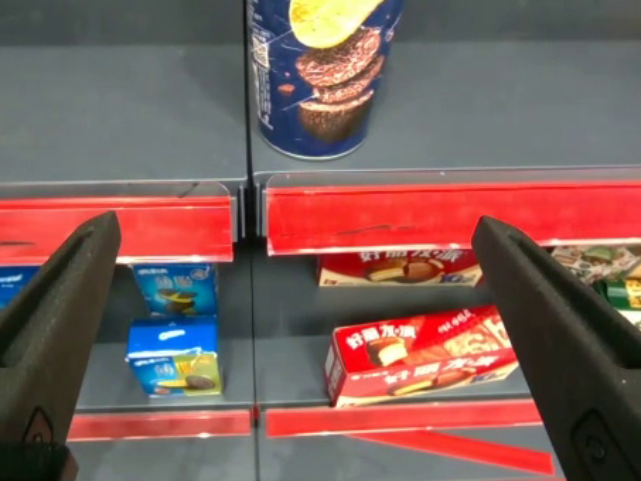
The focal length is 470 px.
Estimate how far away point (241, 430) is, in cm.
55.2
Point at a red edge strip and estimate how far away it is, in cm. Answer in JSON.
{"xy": [229, 422], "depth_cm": 54.9}
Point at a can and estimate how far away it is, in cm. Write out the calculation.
Position in the image: (320, 85)
Edge pixels: (253, 74), (381, 74)
Size in pixels = 381 - 253 = 128 px
Real size ≈ 6.5 cm
Distance = focal length * real size / size in pixels = 470 * 6.5 / 128 = 23.9 cm
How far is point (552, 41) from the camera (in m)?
0.33
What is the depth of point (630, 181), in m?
0.27
